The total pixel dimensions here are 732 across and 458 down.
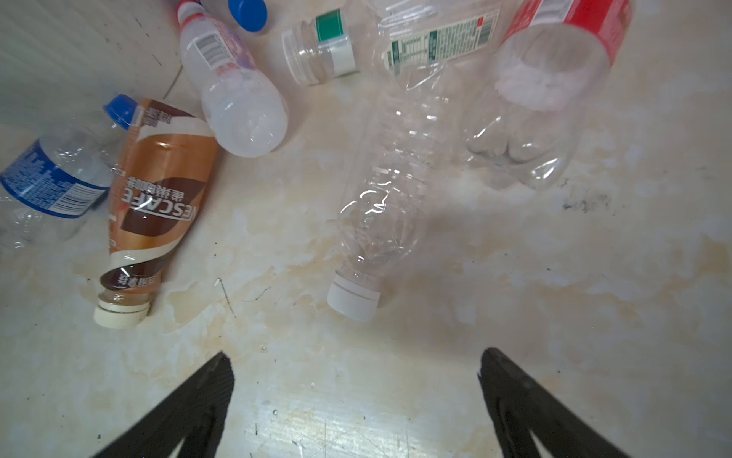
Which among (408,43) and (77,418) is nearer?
(408,43)

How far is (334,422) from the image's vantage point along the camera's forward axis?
0.17 meters

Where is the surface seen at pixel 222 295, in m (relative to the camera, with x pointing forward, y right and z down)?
(0.207, -0.107, 0.059)

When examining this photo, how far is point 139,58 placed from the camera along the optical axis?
244 millimetres

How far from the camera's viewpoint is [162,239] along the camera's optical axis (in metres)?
0.20

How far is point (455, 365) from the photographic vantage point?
6.26 inches

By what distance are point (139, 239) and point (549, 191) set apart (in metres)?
0.29

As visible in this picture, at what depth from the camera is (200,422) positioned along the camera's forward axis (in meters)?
0.08

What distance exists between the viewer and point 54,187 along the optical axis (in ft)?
0.71

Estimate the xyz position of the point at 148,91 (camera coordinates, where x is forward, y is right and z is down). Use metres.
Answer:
(0.263, -0.213, -0.122)

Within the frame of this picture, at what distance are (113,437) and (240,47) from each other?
11.95 inches

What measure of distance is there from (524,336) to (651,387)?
61 millimetres

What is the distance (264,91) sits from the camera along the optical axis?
0.584 feet

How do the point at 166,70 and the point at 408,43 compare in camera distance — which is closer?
the point at 408,43

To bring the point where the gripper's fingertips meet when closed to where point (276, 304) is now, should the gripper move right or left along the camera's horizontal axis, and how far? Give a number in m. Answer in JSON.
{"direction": "left", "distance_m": 0.058}

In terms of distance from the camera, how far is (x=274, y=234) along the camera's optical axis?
0.684ft

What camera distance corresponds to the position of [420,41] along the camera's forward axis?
0.18 metres

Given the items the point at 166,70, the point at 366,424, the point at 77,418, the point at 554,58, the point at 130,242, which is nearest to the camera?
the point at 554,58

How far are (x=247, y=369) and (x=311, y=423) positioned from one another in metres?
0.06

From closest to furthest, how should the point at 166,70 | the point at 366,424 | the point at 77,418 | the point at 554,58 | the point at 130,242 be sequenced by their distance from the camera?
1. the point at 554,58
2. the point at 366,424
3. the point at 130,242
4. the point at 77,418
5. the point at 166,70

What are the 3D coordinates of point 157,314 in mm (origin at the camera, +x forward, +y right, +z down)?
(216, -167, 77)

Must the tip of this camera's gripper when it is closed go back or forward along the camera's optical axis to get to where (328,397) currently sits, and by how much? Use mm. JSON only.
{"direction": "forward", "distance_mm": 77}

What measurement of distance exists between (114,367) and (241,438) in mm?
130

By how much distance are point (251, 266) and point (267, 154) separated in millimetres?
93

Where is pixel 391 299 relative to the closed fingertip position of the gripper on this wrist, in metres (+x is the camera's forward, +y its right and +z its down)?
(0.082, 0.026, 0.003)

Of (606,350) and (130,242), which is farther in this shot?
(130,242)

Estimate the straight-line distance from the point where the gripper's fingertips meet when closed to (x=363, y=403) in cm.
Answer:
9.5
